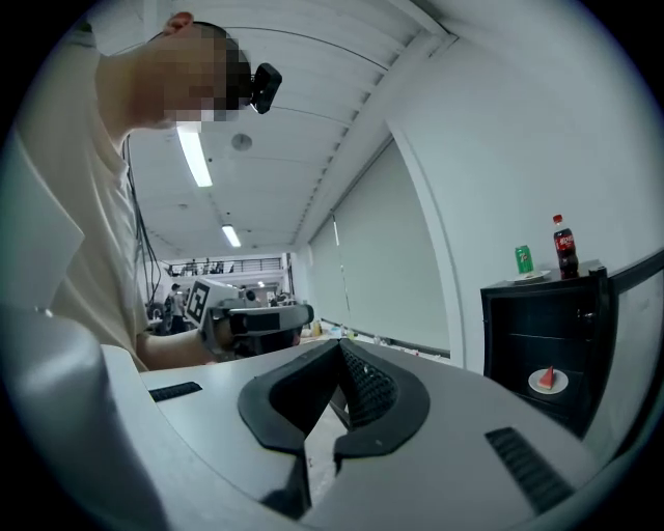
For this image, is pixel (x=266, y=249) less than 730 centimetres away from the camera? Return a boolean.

true

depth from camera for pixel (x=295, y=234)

391 centimetres

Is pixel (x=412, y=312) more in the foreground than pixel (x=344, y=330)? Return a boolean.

true

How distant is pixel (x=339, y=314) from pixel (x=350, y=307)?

41 centimetres

